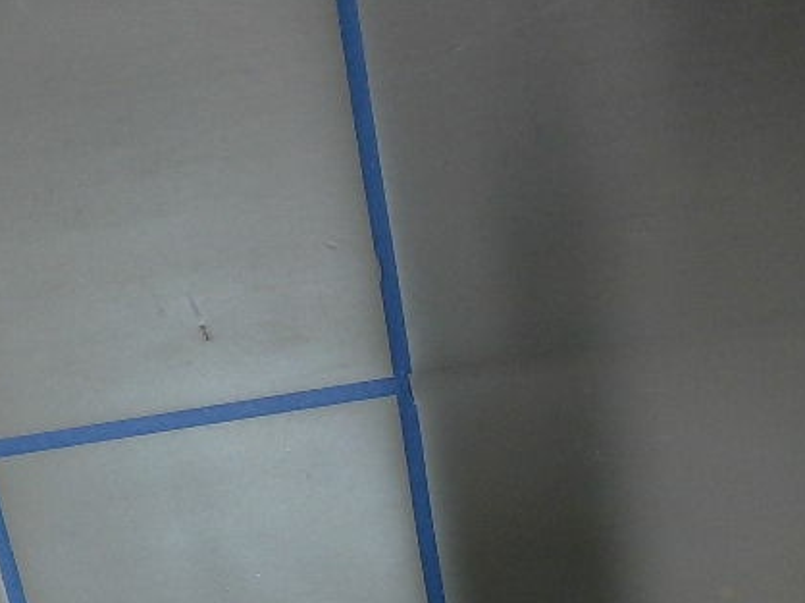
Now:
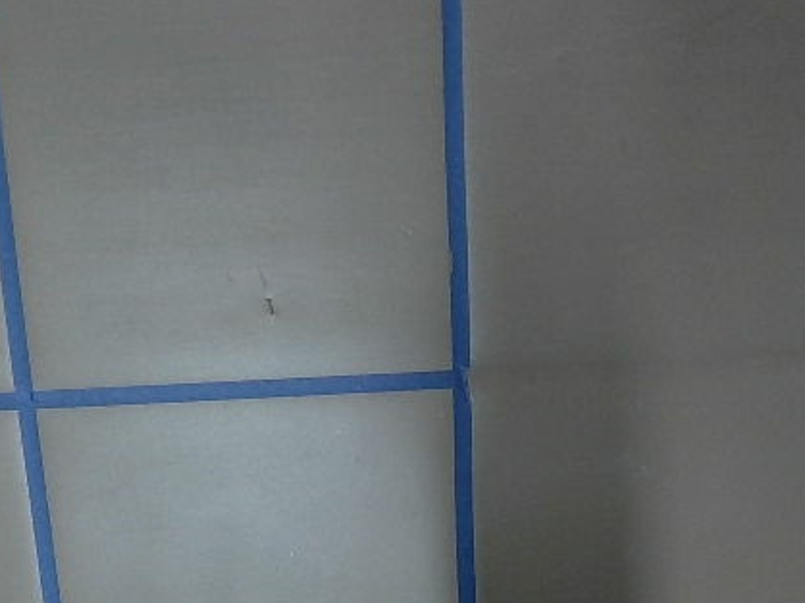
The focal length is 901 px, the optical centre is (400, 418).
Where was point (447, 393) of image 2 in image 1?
[392, 401]
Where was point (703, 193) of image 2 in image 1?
[626, 172]
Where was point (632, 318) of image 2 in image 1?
[568, 306]
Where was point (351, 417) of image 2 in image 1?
[299, 434]
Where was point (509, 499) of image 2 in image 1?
[466, 499]
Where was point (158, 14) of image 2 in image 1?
[55, 54]
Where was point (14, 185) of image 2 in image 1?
out of view
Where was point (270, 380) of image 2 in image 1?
[214, 406]
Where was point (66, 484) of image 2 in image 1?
[27, 529]
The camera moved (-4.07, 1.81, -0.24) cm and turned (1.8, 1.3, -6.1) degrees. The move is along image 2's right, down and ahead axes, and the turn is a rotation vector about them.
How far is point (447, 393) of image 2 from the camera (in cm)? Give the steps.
Same point in image 1: (392, 401)
Lens distortion: small
With the camera's turn undone = (392, 401) rotated by (-1.8, -1.3, 6.1) degrees = (372, 427)
Disparity in x = 372 - 447 = -75 px
Pixels from centre = 372 - 400 = -28 px
Depth = (focal length × move right - pixels from centre × move ahead) / disparity = (901 × (-4.07) - (-28) × (-0.24)) / (-75) = (-3667.07 - 6.72) / (-75) = -3673.79 / (-75) = 49.0 cm
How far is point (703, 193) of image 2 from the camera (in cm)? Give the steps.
Same point in image 1: (626, 172)
Lens distortion: small
With the camera's turn undone = (626, 172) rotated by (-1.8, -1.3, 6.1) degrees = (626, 227)
Disparity in x = 626 - 703 = -77 px
Pixels from centre = 626 - 400 = 226 px
Depth = (focal length × move right - pixels from centre × move ahead) / disparity = (901 × (-4.07) - 226 × (-0.24)) / (-77) = (-3667.07 - (-54.24)) / (-77) = -3612.83 / (-77) = 46.9 cm
